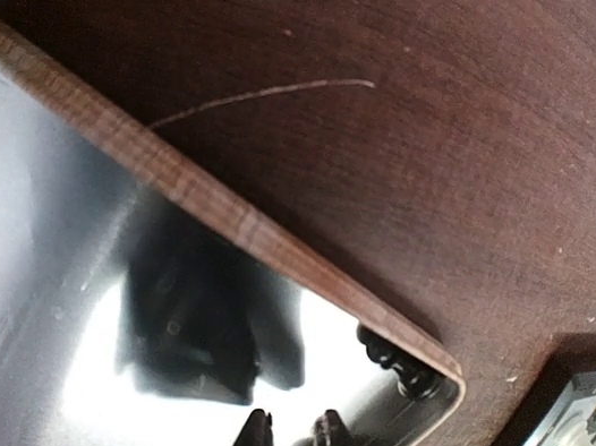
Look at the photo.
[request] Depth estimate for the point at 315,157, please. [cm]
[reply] 8.3 cm
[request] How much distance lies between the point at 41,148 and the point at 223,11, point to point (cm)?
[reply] 4.8 cm
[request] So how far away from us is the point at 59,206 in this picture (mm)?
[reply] 73 mm
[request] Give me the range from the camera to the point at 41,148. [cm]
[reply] 6.8 cm
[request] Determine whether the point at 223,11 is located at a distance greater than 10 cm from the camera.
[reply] no
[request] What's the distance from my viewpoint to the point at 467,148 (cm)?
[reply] 9.0 cm
